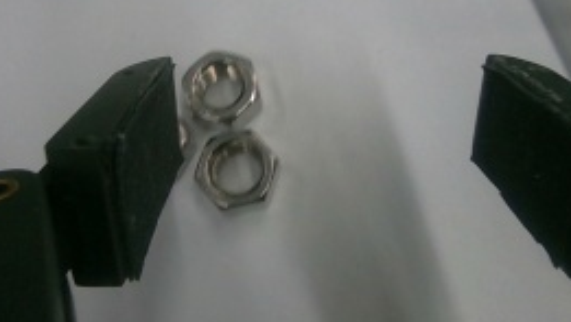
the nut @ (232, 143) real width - 2.2cm
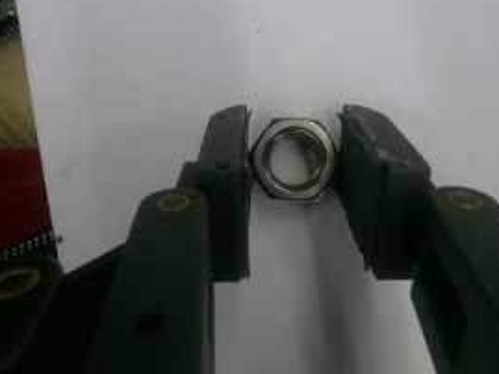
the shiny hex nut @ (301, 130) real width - 1.8cm
